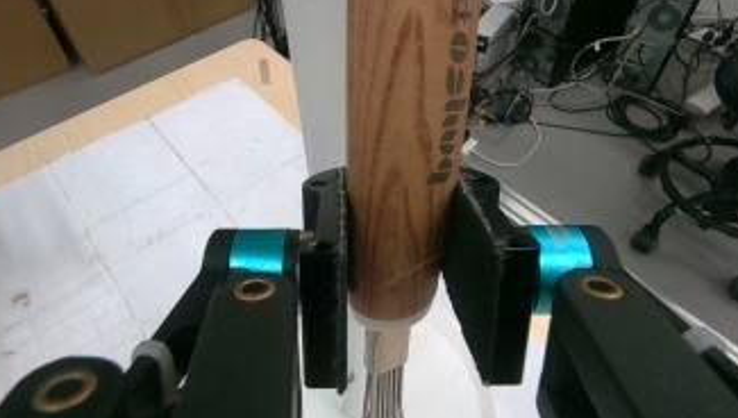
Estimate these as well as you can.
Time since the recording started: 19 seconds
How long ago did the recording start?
The recording started 19 seconds ago.
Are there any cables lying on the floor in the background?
Yes, there are cables tangled on the floor.
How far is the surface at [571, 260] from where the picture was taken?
81 mm, roughly.
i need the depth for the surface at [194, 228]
Approximately 503 mm.
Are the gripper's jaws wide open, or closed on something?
Closed on an object
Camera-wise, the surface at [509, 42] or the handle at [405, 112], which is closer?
It's the handle at [405, 112].
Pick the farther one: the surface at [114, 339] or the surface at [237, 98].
Looks like the surface at [237, 98].
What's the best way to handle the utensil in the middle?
Grip it firmly around its thick brown handle and keep the metal end pointing down.
